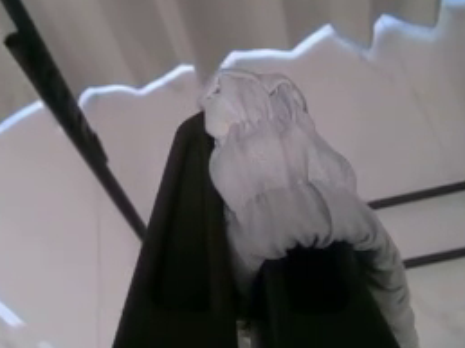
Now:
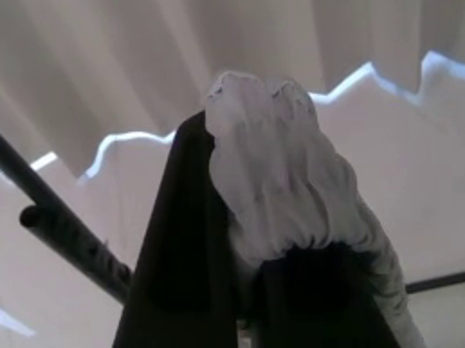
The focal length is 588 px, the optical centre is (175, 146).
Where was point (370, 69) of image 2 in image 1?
[329, 30]
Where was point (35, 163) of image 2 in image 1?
[21, 111]
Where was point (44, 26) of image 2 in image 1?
out of view
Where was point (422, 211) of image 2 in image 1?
[371, 147]
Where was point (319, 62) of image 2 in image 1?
[283, 19]
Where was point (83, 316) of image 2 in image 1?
[58, 242]
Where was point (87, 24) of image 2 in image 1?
out of view
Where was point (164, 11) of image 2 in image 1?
out of view
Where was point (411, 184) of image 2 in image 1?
[362, 125]
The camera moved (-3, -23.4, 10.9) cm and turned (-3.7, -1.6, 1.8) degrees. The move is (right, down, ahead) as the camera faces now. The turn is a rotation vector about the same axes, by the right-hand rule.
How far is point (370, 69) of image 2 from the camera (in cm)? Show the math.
In image 1: (329, 30)
Lens distortion: small
With the camera's turn undone = (329, 30) rotated by (3.7, 1.6, -1.8) degrees = (345, -16)
Parallax in y = -16 - 69 = -85 px
Pixels from centre = -16 - 146 = -162 px
Depth = (focal length * move down - pixels from centre * move ahead) / parallax = (588 * (-23.4) - (-162) * 10.9) / (-85) = (-13759.2 - (-1765.8)) / (-85) = -11993.4 / (-85) = 141.1 cm
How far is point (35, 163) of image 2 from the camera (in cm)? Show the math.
In image 1: (21, 111)
Lens distortion: small
With the camera's turn undone = (21, 111) rotated by (3.7, 1.6, -1.8) degrees = (36, 78)
Parallax in y = 78 - 163 = -85 px
Pixels from centre = 78 - 146 = -68 px
Depth = (focal length * move down - pixels from centre * move ahead) / parallax = (588 * (-23.4) - (-68) * 10.9) / (-85) = (-13759.2 - (-741.2)) / (-85) = -13018 / (-85) = 153.2 cm
